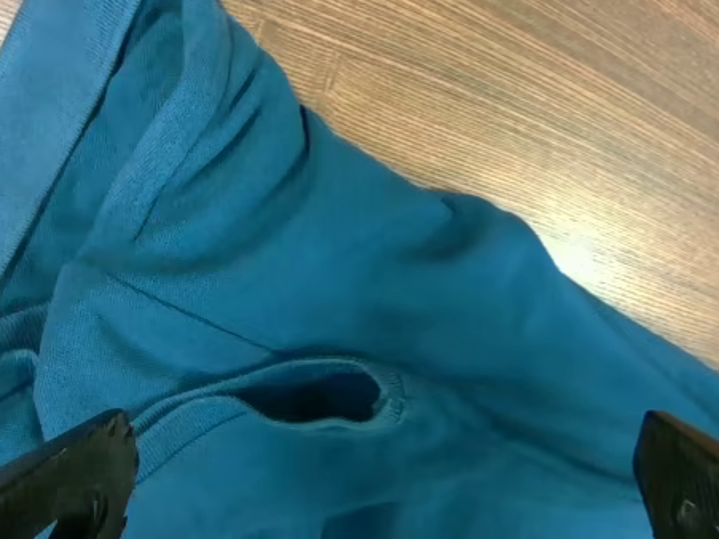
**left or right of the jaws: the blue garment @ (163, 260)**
left

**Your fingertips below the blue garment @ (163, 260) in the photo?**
yes

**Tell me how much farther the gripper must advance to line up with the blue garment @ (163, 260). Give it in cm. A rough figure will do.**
10

